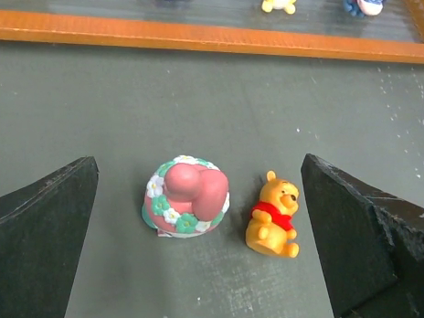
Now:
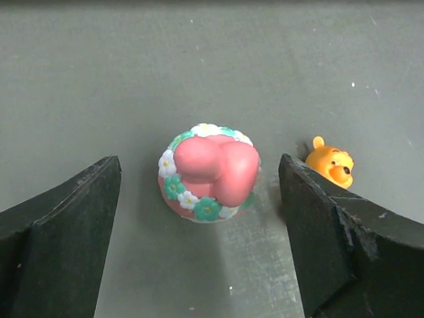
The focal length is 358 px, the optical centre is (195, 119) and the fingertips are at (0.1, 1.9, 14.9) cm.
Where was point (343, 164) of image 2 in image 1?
[290, 193]
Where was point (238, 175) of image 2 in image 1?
[213, 195]
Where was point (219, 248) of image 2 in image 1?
[189, 263]
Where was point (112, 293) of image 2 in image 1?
[93, 303]
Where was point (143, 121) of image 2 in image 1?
[125, 154]
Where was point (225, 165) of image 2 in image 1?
[203, 187]
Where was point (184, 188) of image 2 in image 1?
[168, 206]
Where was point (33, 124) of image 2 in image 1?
[28, 152]
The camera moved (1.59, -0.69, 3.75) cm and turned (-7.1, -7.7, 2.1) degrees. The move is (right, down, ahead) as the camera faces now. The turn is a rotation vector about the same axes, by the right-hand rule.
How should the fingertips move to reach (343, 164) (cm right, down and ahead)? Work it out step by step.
Same point in image 1: (290, 193)
Lens distortion: small
Without the rotation = (290, 193) rotated by (7.1, 7.7, -2.1) degrees = (344, 145)
Disparity in y = 145 - 164 = -19 px
Pixels from centre = 145 - 119 = 26 px
Depth = (focal length × move down - pixels from centre × move ahead) / disparity = (358 × (-0.69) - 26 × 3.75) / (-19) = (-247.02 - 97.5) / (-19) = -344.52 / (-19) = 18.1 cm
Right of the camera = (x - centre x) × depth / focal length = (343 - 195) × 18.1 / 358 = 7.5 cm
Down from the camera = (y - centre y) × depth / focal length = (164 - 119) × 18.1 / 358 = 2.3 cm
From the fingertips = (right, down, depth) - fingertips = (7.5, 2.3, 18.1) - (0.1, 1.9, 14.9) = (7.4, 0.4, 3.2) cm
Between the fingers? no
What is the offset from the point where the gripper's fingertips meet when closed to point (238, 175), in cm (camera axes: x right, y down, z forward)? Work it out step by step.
Same point in image 1: (213, 195)
Lens distortion: small
Without the rotation = (213, 195) rotated by (7.1, 7.7, -2.1) degrees = (263, 149)
Disparity in y = 149 - 175 = -26 px
Pixels from centre = 149 - 119 = 30 px
Depth = (focal length × move down - pixels from centre × move ahead) / disparity = (358 × (-0.69) - 30 × 3.75) / (-26) = (-247.02 - 112.5) / (-26) = -359.52 / (-26) = 13.8 cm
Right of the camera = (x - centre x) × depth / focal length = (238 - 195) × 13.8 / 358 = 1.7 cm
Down from the camera = (y - centre y) × depth / focal length = (175 - 119) × 13.8 / 358 = 2.2 cm
From the fingertips = (right, down, depth) - fingertips = (1.7, 2.2, 13.8) - (0.1, 1.9, 14.9) = (1.6, 0.3, -1.1) cm
Between the fingers? yes
